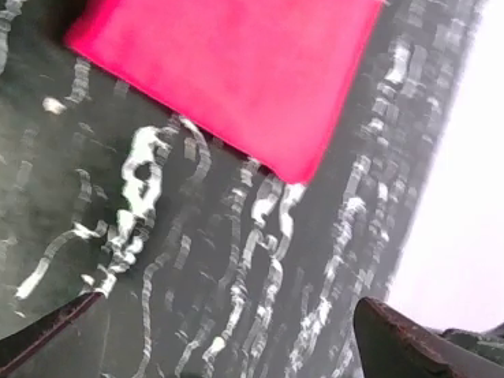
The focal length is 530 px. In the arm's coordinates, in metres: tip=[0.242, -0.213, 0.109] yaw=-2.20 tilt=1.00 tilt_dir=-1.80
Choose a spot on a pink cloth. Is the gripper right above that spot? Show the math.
Pink cloth: at (236, 17)
Spot straight below the gripper: (3, 208)
Error right in the image ≈ 0.121 m
Error up in the image ≈ 0.057 m
Image right, in the arm's axes = (cos(yaw), sin(yaw)) = (cos(-2.20), sin(-2.20)) = (-0.589, -0.808)
Image up, in the arm's axes = (-sin(yaw), cos(yaw)) = (0.808, -0.589)
Move = error right × image right + error up × image up = 0.121 × (-0.589, -0.808) + 0.057 × (0.808, -0.589) = (-0.025, -0.131) m
New position = tip + move = (0.242, -0.213) + (-0.025, -0.131) = (0.217, -0.344) m
Length of the move = √((-0.025)² + (-0.131)²) = 0.133 m
Lined up (within 0.02 m)? 0.133 ≥ 0.02, so no
